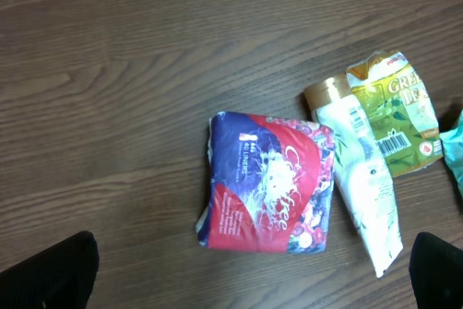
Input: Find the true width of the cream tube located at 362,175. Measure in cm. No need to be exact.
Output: 5 cm.
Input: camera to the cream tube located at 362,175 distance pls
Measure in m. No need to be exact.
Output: 0.31 m.
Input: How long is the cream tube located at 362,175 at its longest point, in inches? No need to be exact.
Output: 8 in.
